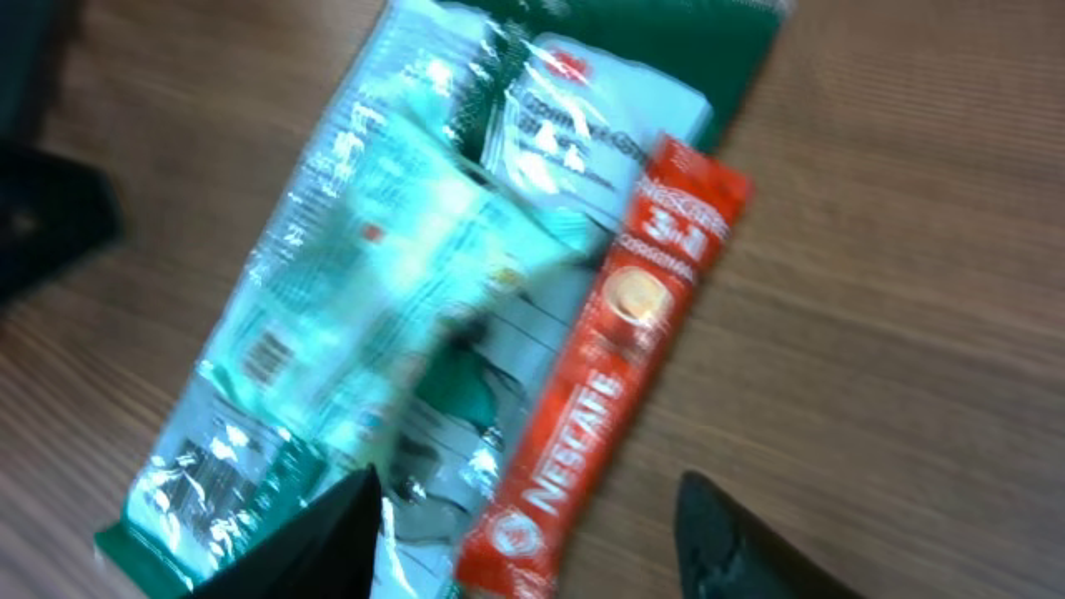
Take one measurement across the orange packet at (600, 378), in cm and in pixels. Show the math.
Actual size: about 2.8 cm
Opposite edges: (559, 358), (639, 398)
Apparent size = sqrt((639 - 559)^2 + (398 - 358)^2) = 89 px
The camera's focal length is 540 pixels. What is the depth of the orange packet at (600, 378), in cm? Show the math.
Distance from the camera = focal length * actual size / apparent size = 540 * 2.8 / 89 = 17.0 cm
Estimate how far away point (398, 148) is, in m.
0.165
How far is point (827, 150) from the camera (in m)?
0.170
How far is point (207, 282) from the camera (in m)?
0.237
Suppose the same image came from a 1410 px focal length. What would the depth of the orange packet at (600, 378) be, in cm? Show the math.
Distance from the camera = focal length * actual size / apparent size = 1410 * 2.8 / 89 = 44.4 cm
